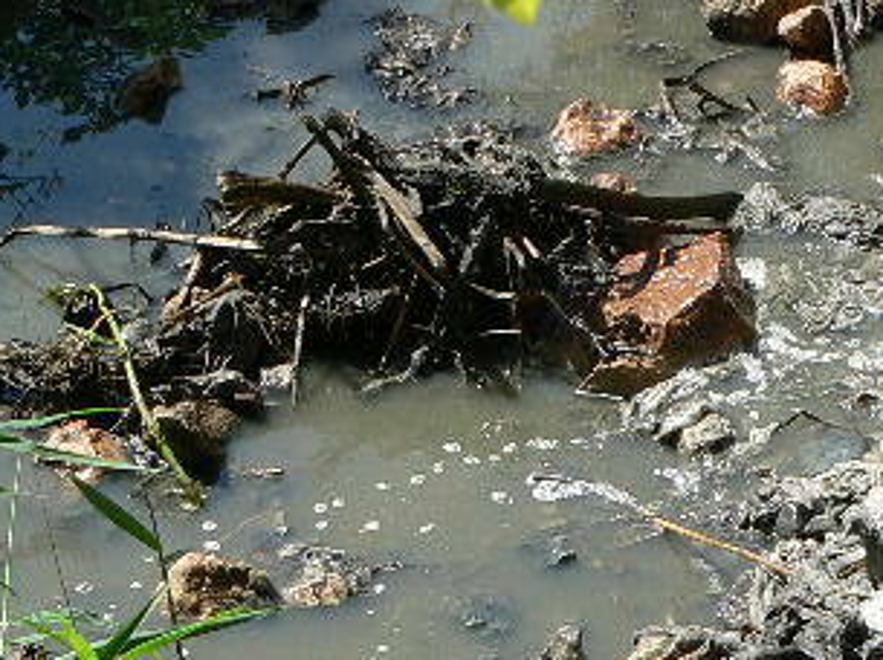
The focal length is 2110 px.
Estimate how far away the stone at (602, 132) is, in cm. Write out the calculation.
Edge pixels: (550, 134), (642, 134)
True span ≈ 25.4 cm
Span in the image = 642 − 550 = 92 px
Depth = focal length × true span / span in the image = 2110 × 25.4 / 92 = 582.5 cm
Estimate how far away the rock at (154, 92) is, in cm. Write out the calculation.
Edge pixels: (173, 55), (128, 118)
True span ≈ 21.7 cm
Span in the image = √((173 − 128)² + (118 − 55)²) = 77 px
Depth = focal length × true span / span in the image = 2110 × 21.7 / 77 = 594.6 cm
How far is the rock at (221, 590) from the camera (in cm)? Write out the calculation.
Edge pixels: (167, 599), (270, 579)
True span ≈ 21.8 cm
Span in the image = √((270 − 167)² + (599 − 579)²) = 105 px
Depth = focal length × true span / span in the image = 2110 × 21.8 / 105 = 438.1 cm
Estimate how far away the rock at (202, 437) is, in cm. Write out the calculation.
Edge pixels: (203, 400), (203, 483)
True span ≈ 19.1 cm
Span in the image = 483 − 400 = 83 px
Depth = focal length × true span / span in the image = 2110 × 19.1 / 83 = 485.6 cm
